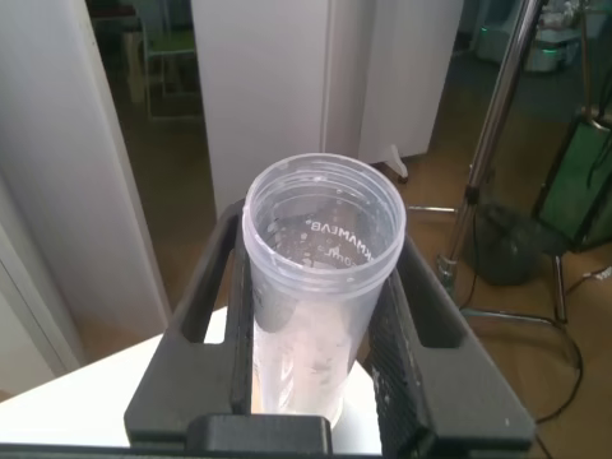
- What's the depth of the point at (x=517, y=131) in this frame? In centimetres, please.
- Roughly 244.4 centimetres.
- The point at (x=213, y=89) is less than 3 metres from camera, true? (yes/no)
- Yes.
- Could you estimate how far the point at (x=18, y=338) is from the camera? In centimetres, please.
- Roughly 83.3 centimetres.
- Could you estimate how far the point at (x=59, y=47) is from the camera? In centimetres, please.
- Roughly 70.2 centimetres.
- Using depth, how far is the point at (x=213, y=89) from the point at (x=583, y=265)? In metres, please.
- Roughly 1.435 metres.
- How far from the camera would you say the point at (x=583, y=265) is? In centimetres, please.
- Roughly 157.1 centimetres.
